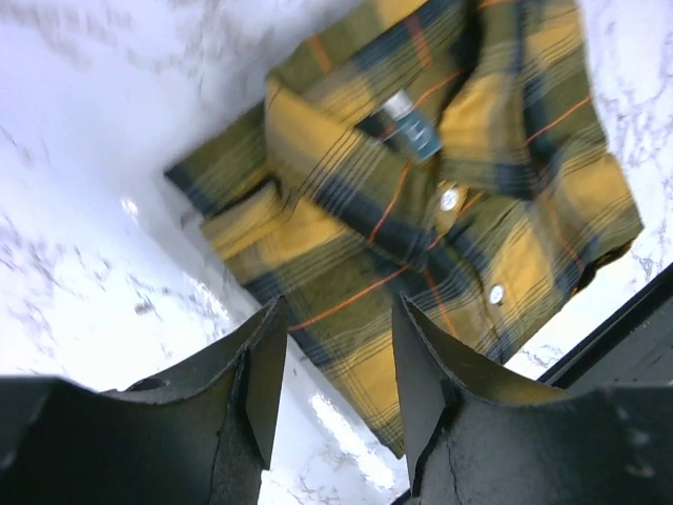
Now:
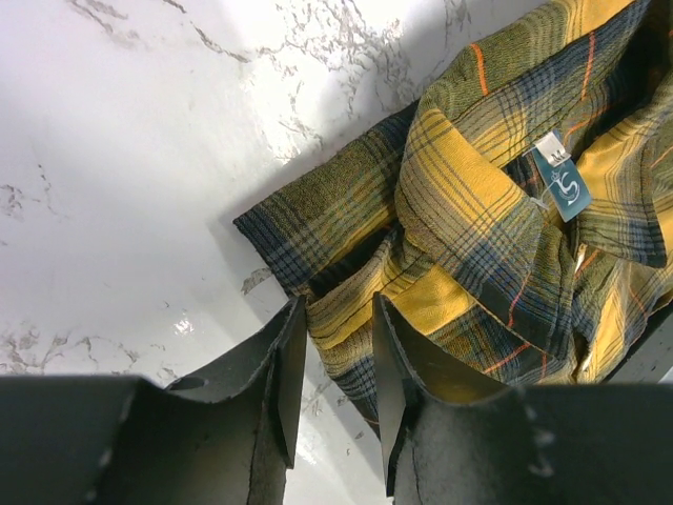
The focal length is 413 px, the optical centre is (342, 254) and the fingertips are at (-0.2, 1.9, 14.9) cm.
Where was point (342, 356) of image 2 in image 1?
[238, 265]
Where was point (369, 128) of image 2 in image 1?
[252, 104]
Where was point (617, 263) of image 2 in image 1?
[520, 207]
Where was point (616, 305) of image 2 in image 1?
[534, 249]
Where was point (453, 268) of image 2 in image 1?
[312, 197]
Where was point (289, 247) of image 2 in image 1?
[197, 186]
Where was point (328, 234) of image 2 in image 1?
[225, 177]
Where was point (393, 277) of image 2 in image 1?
[280, 210]
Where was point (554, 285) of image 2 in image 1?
[416, 214]
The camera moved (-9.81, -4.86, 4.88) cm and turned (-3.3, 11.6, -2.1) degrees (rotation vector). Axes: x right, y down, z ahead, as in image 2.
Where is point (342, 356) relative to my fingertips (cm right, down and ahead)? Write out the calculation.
Match in image 1: (238, 265)
Lens distortion: small
Without the rotation = (238, 265) rotated by (3.3, -11.6, 2.1) degrees = (143, 235)
Parallax in x = 143 − 342 = -199 px
Pixels from centre = 143 − 342 = -199 px
Depth = (focal length × move right − pixels from centre × move ahead) ÷ parallax = (413 × (-9.81) − (-199) × 4.88) ÷ (-199) = (-4051.53 − (-971.12)) ÷ (-199) = -3080.41 ÷ (-199) = 15.5 cm
Right of the camera = (x − centre x) × depth ÷ focal length = (342 − 342) × 15.5 ÷ 413 = 0.0 cm
Down from the camera = (y − centre y) × depth ÷ focal length = (356 − 254) × 15.5 ÷ 413 = 3.8 cm
Offset = (right, down, depth) − fingertips = (0.0, 3.8, 15.5) − (-0.2, 1.9, 14.9) = (0.2, 1.9, 0.6) cm
Between the fingers? maybe
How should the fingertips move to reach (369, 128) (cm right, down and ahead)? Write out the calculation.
Match in image 1: (252, 104)
Lens distortion: small
Without the rotation = (252, 104) rotated by (3.3, -11.6, 2.1) degrees = (162, 60)
Parallax in x = 162 − 369 = -207 px
Pixels from centre = 162 − 342 = -180 px
Depth = (focal length × move right − pixels from centre × move ahead) ÷ parallax = (413 × (-9.81) − (-180) × 4.88) ÷ (-207) = (-4051.53 − (-878.4)) ÷ (-207) = -3173.13 ÷ (-207) = 15.3 cm
Right of the camera = (x − centre x) × depth ÷ focal length = (369 − 342) × 15.3 ÷ 413 = 1.0 cm
Down from the camera = (y − centre y) × depth ÷ focal length = (128 − 254) × 15.3 ÷ 413 = -4.7 cm
Offset = (right, down, depth) − fingertips = (1.0, -4.7, 15.3) − (-0.2, 1.9, 14.9) = (1.2, -6.6, 0.4) cm
Between the fingers? no
